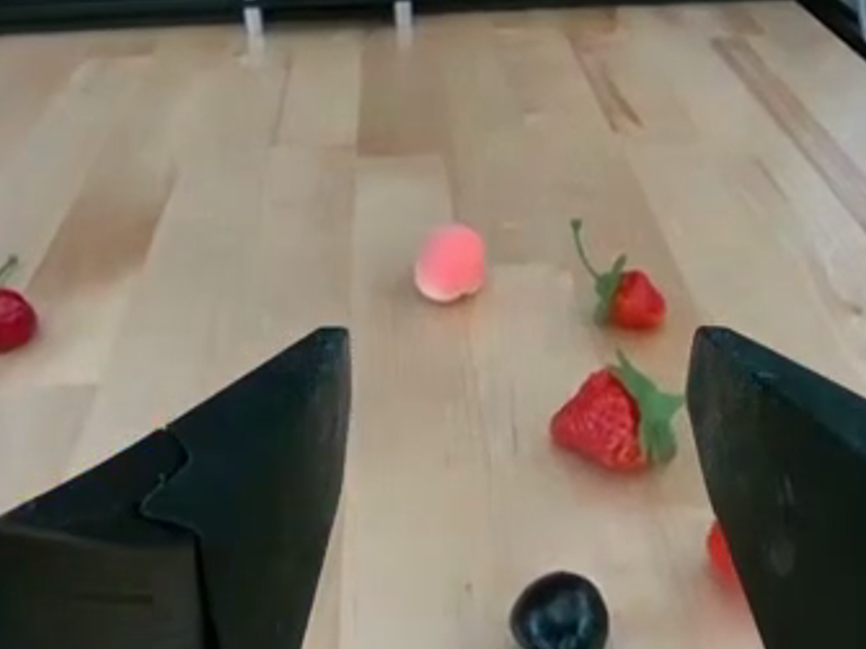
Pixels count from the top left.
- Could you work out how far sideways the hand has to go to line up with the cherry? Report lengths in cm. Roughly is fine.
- 18 cm left.
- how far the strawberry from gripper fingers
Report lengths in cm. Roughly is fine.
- 17 cm.
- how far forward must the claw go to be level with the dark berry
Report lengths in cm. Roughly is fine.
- 7 cm.
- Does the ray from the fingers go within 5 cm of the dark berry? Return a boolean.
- False
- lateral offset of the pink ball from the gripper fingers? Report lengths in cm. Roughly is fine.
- 1 cm left.
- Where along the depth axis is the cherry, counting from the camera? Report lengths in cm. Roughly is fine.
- 32 cm.
